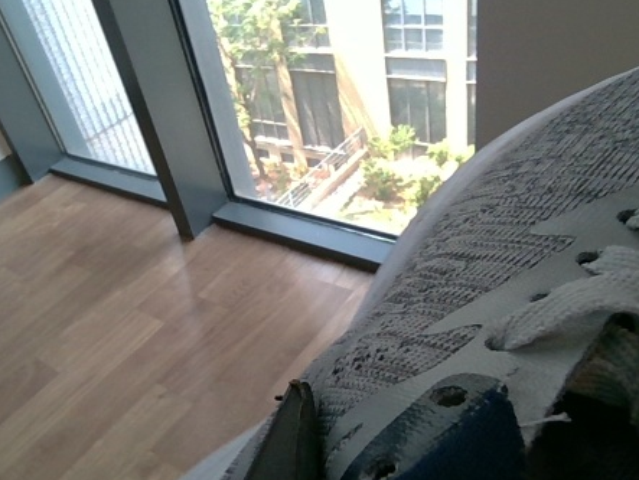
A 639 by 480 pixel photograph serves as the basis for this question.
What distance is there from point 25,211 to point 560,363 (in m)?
2.095

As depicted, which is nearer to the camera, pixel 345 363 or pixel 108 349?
pixel 345 363

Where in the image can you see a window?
[336, 67]

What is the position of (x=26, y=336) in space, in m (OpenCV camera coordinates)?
(-0.704, 0.232, 1.309)

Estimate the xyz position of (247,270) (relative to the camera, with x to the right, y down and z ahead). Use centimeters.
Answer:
(-17.6, 7.4, 138.2)

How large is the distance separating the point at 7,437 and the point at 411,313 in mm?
1190

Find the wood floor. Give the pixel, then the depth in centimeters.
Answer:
(22,353), 125.6 centimeters

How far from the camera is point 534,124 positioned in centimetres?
16.7

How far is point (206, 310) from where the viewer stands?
1.273 meters

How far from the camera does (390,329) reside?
0.352 feet

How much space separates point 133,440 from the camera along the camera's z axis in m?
0.996

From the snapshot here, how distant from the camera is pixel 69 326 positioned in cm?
131.4

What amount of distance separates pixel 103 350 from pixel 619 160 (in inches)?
48.90

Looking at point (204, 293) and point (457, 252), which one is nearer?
point (457, 252)

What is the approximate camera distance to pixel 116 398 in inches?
42.90

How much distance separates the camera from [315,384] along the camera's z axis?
0.105m

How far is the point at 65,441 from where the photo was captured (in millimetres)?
1020

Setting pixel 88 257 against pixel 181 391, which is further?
pixel 88 257

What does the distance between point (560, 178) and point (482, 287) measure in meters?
0.043
